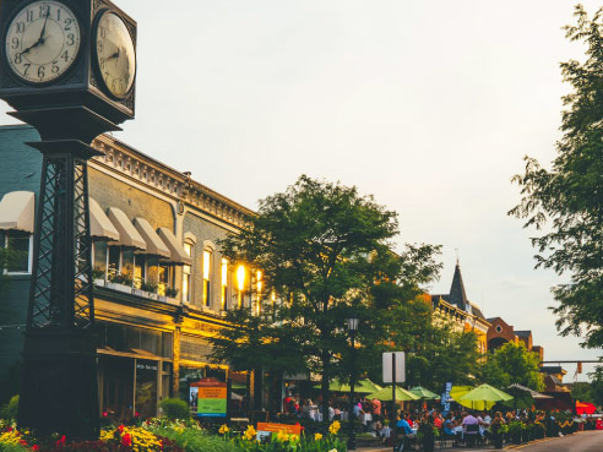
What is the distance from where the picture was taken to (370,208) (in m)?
35.7

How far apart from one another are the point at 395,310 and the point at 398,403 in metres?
33.4

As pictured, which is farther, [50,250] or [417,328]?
[417,328]

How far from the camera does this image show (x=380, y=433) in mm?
38633

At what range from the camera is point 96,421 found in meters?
10.4

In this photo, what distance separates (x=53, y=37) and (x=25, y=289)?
19.0 metres

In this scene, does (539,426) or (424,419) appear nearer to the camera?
(424,419)

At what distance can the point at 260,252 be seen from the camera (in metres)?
35.7

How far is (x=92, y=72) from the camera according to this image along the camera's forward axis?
10824 millimetres

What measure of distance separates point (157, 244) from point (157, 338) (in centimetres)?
396

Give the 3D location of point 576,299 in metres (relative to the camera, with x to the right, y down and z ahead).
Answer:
(8.01, 2.14, 25.95)

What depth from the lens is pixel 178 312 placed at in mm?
35820

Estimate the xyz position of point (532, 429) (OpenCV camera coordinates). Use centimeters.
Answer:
(1147, 1011, 4413)

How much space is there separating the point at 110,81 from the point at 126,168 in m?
21.9

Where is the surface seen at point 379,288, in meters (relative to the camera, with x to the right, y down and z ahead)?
(3.12, 2.51, 35.58)

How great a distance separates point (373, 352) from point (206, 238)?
996 cm

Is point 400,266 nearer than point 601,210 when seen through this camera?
No

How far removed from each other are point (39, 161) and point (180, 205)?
320 inches

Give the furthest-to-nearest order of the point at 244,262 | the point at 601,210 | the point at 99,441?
1. the point at 244,262
2. the point at 601,210
3. the point at 99,441

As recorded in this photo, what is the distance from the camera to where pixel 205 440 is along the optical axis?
12.0 m

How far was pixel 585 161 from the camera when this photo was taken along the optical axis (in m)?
21.8

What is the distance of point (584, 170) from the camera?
893 inches

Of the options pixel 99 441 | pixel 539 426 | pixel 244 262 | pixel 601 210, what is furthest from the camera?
pixel 539 426
